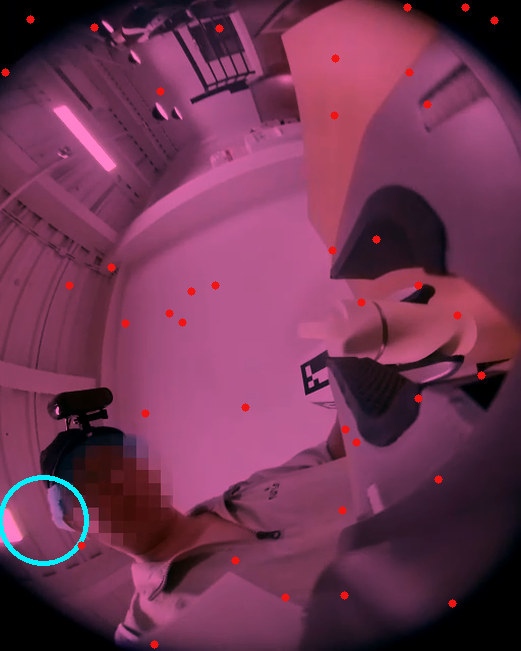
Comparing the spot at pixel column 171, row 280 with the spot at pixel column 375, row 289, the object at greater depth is the spot at pixel column 171, row 280.
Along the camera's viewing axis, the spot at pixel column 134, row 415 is 81.1 cm out.
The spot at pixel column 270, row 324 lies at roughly 74.3 cm from the camera.
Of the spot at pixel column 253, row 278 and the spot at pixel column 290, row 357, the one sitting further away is the spot at pixel column 253, row 278.
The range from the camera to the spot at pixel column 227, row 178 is 88.5 cm.
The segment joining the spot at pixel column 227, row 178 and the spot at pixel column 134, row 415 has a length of 182.4 cm.
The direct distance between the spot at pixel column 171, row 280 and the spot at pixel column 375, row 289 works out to 122.5 cm.
